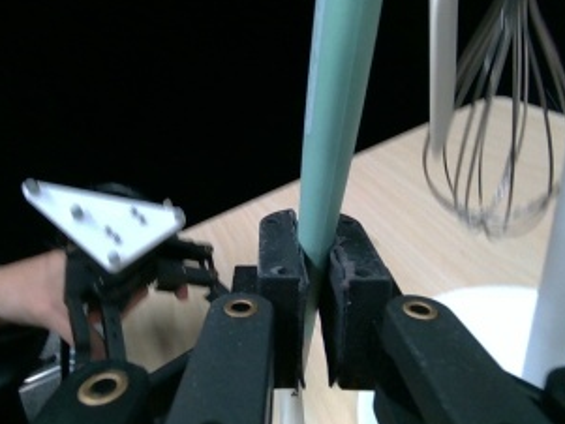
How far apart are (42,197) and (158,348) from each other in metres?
0.192

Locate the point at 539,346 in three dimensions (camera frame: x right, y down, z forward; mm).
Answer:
(123, 64, 199)

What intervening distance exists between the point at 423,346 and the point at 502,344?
0.278 meters

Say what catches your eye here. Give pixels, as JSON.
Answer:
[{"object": "whisk wires", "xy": [488, 128]}]

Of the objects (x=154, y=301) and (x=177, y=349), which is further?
(x=154, y=301)

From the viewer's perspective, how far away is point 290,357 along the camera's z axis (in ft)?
0.259

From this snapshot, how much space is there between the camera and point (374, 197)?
1.549 feet

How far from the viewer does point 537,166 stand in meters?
0.454

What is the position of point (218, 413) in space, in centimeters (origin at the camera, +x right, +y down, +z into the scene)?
(-0.8, 2.4, 4.8)

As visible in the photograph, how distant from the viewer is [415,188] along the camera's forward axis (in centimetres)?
47.0

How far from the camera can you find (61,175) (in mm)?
1035

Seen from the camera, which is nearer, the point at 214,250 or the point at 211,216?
the point at 214,250

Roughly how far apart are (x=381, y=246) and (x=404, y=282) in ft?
0.166

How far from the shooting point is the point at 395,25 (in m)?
1.161

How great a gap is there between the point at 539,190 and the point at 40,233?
1.157 meters

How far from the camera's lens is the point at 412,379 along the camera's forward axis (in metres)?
0.060

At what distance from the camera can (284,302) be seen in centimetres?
7.6

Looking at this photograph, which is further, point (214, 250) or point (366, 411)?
point (214, 250)
